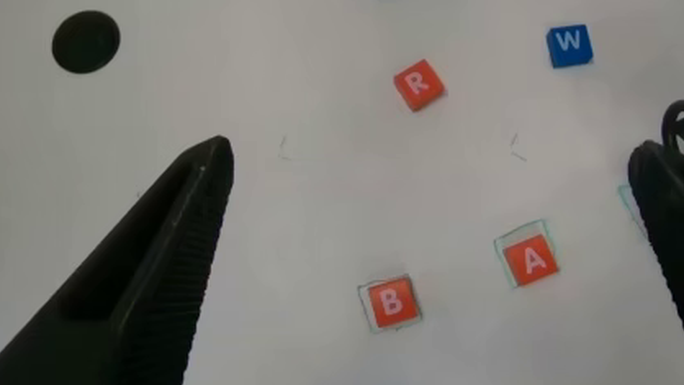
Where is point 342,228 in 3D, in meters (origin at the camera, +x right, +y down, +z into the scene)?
(0.002, 0.028, 0.413)

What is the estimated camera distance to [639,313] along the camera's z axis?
378 mm

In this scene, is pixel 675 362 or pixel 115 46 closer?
pixel 675 362

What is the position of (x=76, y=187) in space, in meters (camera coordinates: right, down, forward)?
(-0.212, -0.004, 0.442)

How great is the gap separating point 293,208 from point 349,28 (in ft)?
0.524

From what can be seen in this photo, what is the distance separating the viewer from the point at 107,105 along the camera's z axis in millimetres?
453

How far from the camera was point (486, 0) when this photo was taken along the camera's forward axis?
0.438 meters

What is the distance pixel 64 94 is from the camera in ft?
1.507

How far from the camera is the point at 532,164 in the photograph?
0.408m

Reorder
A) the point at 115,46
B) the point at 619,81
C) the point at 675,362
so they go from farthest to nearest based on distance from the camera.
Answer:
the point at 115,46, the point at 619,81, the point at 675,362

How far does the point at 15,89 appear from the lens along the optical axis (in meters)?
0.465

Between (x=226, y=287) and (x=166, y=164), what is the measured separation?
11.2 centimetres

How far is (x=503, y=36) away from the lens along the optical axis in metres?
0.431

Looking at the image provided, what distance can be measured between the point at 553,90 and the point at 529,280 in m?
0.157

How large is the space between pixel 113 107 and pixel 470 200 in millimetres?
303

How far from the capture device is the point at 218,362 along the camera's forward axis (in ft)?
1.323

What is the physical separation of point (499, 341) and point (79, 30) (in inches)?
17.02

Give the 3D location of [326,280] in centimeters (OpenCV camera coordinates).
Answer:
(-1.1, 6.7, 40.7)

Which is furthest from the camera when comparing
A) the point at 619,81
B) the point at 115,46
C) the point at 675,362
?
the point at 115,46

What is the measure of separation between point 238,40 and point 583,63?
0.289m

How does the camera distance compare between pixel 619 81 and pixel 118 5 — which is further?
pixel 118 5

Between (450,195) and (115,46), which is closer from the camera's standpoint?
(450,195)

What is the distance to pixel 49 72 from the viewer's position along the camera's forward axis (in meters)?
0.465
